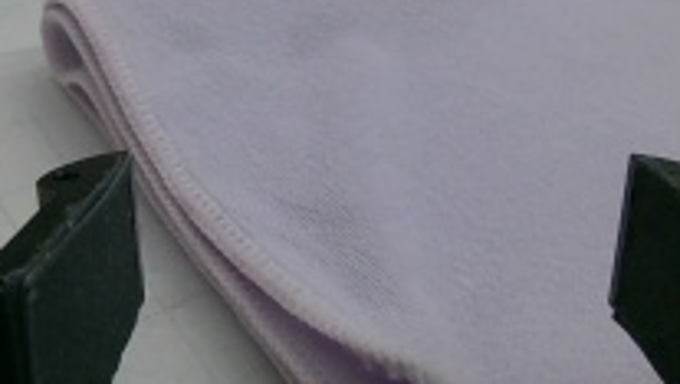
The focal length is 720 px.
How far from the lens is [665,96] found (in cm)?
28.3

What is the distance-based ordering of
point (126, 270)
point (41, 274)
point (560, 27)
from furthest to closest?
point (560, 27) → point (126, 270) → point (41, 274)

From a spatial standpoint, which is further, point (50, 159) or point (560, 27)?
point (560, 27)

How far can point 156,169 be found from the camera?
165mm

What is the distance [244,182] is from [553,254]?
0.285ft

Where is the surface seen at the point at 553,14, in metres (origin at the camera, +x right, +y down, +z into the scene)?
(0.087, -0.073, 0.293)

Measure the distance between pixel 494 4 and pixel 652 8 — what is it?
0.321 ft

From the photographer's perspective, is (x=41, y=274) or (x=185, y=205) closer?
(x=41, y=274)

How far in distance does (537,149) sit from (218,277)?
0.402ft

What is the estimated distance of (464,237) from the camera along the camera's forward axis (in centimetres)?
19.1

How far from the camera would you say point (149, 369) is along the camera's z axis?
146 mm

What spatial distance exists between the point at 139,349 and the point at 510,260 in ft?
0.319

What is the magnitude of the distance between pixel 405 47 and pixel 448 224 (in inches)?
3.03

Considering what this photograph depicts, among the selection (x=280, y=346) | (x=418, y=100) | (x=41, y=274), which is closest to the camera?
(x=41, y=274)

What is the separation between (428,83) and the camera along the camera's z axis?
235mm

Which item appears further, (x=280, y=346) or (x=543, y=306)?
(x=543, y=306)

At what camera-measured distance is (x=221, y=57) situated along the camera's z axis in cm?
20.3

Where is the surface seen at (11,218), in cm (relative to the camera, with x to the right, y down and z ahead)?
(-7.8, 0.6, 16.5)

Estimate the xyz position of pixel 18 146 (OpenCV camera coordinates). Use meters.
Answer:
(-0.084, -0.012, 0.182)

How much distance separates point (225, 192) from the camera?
0.549ft

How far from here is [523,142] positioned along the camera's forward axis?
233 millimetres

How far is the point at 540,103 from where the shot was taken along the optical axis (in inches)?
9.90
